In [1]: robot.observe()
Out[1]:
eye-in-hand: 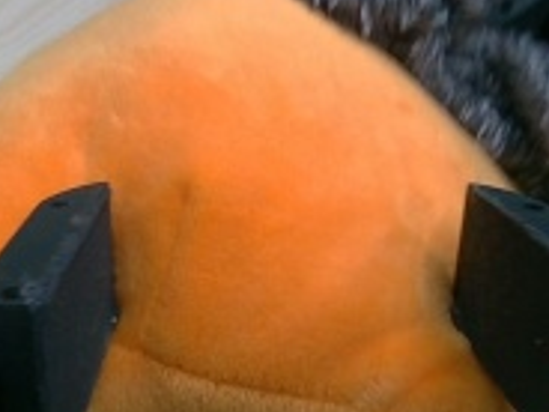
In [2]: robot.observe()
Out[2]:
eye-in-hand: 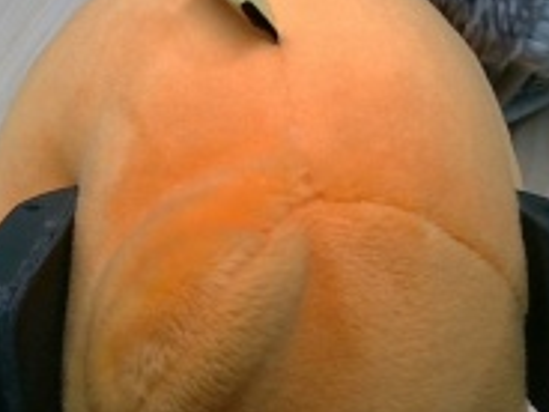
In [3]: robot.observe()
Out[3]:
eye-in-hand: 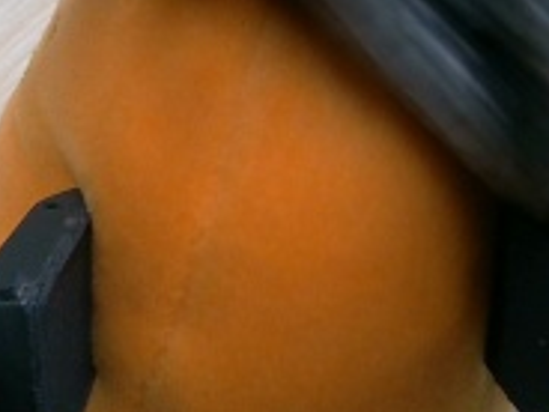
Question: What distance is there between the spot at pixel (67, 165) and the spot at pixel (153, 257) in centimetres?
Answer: 2.1 cm.

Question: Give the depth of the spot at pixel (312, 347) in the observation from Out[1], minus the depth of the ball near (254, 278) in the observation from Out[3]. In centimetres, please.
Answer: 2.4 cm.

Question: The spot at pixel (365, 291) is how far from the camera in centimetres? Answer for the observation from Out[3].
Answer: 7.7 cm.

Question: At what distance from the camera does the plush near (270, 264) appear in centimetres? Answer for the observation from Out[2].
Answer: 6.8 cm.

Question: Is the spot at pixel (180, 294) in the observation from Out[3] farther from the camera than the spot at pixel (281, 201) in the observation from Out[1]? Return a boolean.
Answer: False

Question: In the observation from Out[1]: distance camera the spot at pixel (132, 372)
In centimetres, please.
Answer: 9.0 cm.

